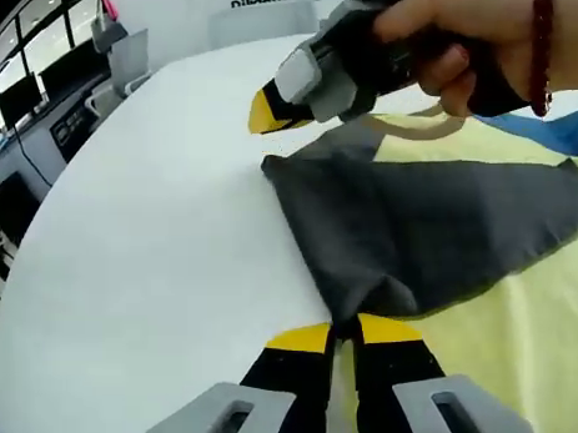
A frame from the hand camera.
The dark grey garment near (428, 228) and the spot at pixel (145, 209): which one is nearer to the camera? The dark grey garment near (428, 228).
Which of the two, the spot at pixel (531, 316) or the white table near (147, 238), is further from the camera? The white table near (147, 238).
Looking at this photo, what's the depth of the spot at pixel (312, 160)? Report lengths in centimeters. 21.4 cm.
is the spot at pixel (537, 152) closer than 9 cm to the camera No.
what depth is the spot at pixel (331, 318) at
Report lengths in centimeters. 12.0 cm.
